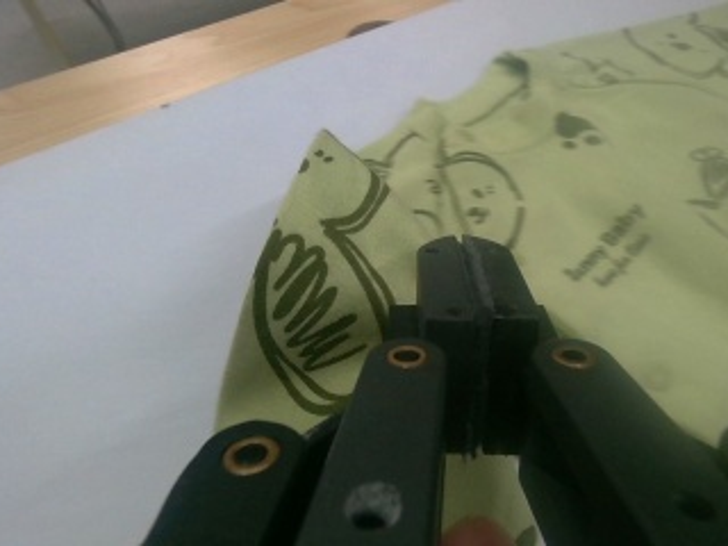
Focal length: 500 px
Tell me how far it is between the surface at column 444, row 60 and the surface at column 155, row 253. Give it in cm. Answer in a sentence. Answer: distance from the surface at column 444, row 60 to the surface at column 155, row 253 is roughly 19.1 centimeters
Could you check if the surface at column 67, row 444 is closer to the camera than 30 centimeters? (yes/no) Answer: Yes.
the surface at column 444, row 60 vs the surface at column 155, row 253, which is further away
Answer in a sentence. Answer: Looking at the surface at column 444, row 60 and the surface at column 155, row 253, the one further back is the surface at column 444, row 60.
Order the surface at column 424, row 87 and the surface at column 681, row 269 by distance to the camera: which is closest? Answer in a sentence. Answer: In this photo, of the surface at column 424, row 87 and the surface at column 681, row 269, the one closer to the camera is the surface at column 681, row 269.
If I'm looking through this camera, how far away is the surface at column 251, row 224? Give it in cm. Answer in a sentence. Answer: Judging by eye, the surface at column 251, row 224 is 21.5 centimeters from the camera.
